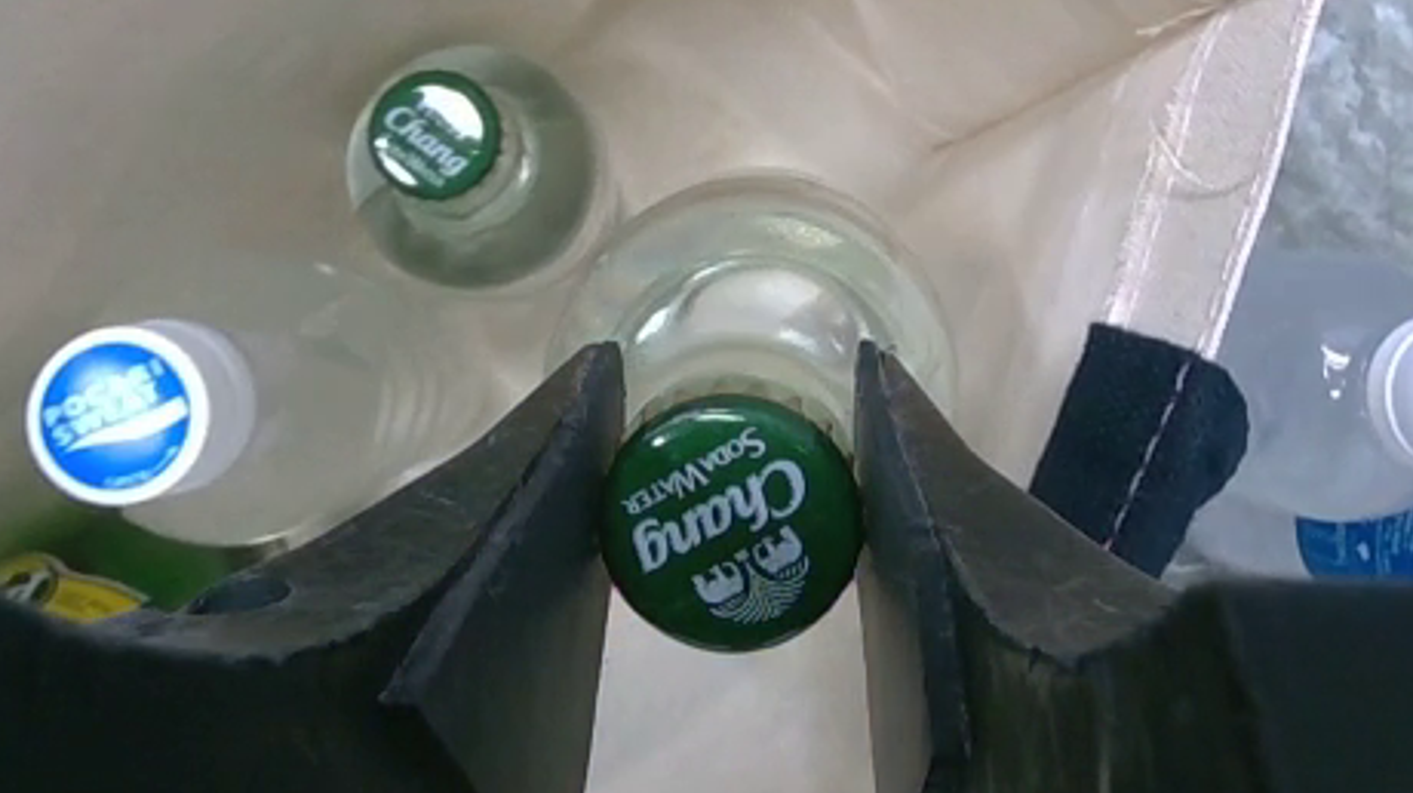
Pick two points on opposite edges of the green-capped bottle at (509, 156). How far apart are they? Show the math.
Real span: about 5.9 cm
Edges: (354, 199), (594, 134)
Apparent span = sqrt((594 - 354)^2 + (199 - 134)^2) = 249 px
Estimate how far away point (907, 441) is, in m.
0.113
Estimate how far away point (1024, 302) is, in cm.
21.7
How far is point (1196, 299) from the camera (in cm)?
16.6
